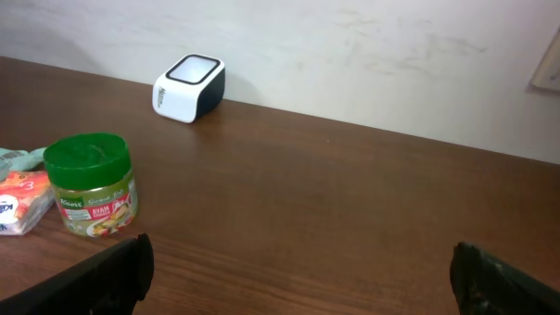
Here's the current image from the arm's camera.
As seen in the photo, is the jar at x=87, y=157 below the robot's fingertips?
No
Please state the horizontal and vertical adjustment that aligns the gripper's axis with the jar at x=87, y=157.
Left: 18.6 cm, down: 4.9 cm
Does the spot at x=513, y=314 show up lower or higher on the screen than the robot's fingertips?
Lower
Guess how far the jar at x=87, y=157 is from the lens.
26.7 cm
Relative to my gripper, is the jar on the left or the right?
Left
